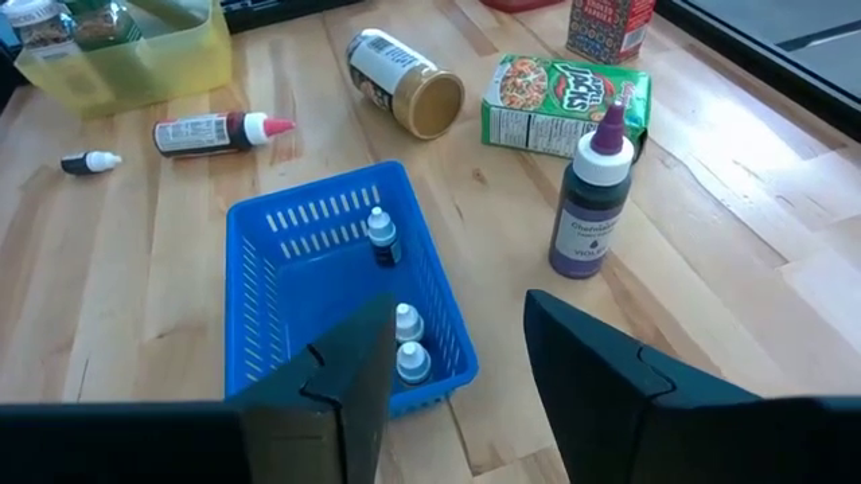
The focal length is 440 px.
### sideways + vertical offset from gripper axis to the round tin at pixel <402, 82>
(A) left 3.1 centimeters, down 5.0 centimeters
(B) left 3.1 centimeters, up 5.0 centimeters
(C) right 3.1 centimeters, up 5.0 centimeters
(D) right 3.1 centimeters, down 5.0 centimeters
B

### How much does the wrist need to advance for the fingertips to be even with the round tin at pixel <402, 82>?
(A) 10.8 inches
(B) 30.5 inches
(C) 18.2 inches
A

